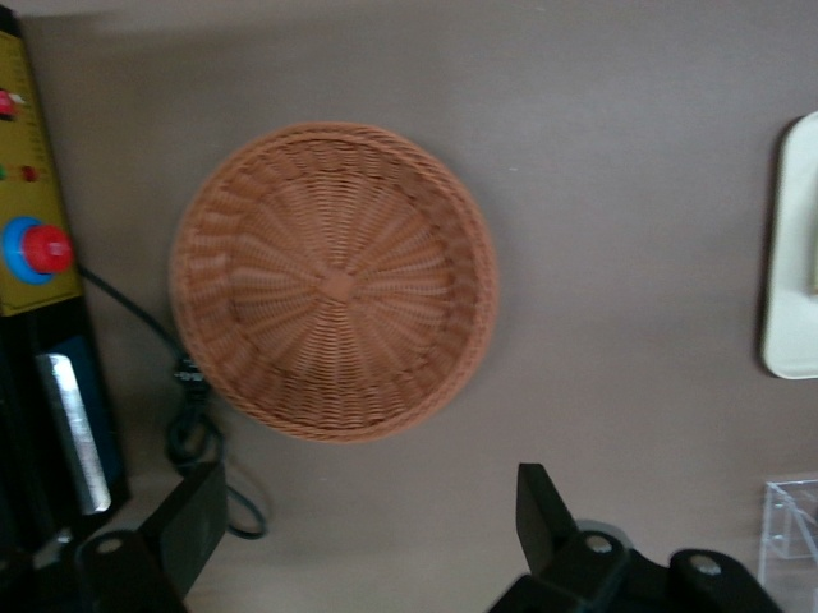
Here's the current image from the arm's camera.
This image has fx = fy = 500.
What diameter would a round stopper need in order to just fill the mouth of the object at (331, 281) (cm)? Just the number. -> 27.4
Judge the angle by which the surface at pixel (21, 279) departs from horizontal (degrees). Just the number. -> 90
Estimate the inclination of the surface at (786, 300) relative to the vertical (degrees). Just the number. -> 89
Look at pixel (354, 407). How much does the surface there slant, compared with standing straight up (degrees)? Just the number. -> 39
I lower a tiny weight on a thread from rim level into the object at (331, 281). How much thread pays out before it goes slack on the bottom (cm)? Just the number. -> 4.2
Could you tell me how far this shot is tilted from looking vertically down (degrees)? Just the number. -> 12
